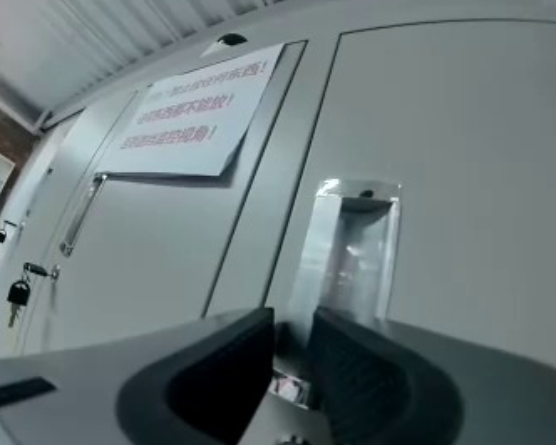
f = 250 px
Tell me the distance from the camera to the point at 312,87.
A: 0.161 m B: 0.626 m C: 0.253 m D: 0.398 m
A

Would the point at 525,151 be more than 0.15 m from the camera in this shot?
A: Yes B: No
B

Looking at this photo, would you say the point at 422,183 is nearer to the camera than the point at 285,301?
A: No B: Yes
B

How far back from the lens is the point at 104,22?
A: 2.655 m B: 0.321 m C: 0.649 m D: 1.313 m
D

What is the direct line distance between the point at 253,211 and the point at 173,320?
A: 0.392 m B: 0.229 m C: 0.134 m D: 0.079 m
D

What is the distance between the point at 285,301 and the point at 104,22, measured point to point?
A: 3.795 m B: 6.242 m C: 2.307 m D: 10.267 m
C

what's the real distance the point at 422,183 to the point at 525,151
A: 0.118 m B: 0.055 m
B

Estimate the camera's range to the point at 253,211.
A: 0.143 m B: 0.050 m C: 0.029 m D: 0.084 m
A

